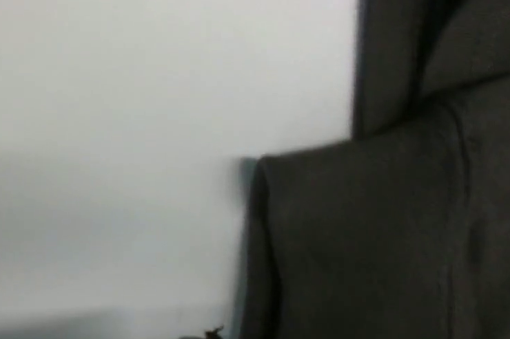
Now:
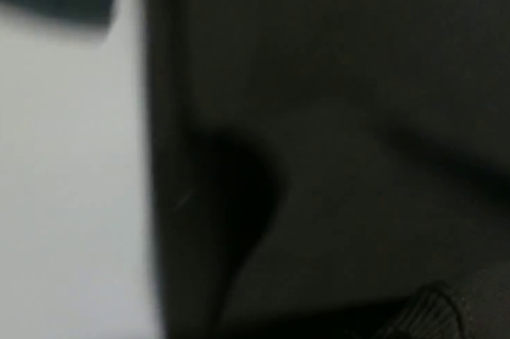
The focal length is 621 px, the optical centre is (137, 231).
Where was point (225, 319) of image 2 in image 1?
[432, 40]
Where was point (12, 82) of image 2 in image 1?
out of view
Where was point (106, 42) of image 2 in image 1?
out of view
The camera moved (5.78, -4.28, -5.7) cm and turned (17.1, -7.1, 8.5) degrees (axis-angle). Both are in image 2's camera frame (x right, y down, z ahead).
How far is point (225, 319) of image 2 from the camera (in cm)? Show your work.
Same point in image 1: (432, 40)
Lens distortion: small
Without the rotation = (432, 40) rotated by (-17.1, 7.1, -8.5) degrees = (493, 178)
Parallax in x = 493 - 225 = 268 px
Pixels from centre = 493 - 137 = 356 px
Depth = (focal length * move right - pixels from centre * move ahead) / parallax = (621 * 5.78 - 356 * (-5.7)) / 268 = (3589.38 - (-2029.2)) / 268 = 5618.58 / 268 = 21.0 cm
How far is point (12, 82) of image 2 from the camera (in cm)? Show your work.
Same point in image 1: out of view, so can't triangulate
Estimated depth ~ 21.0 cm
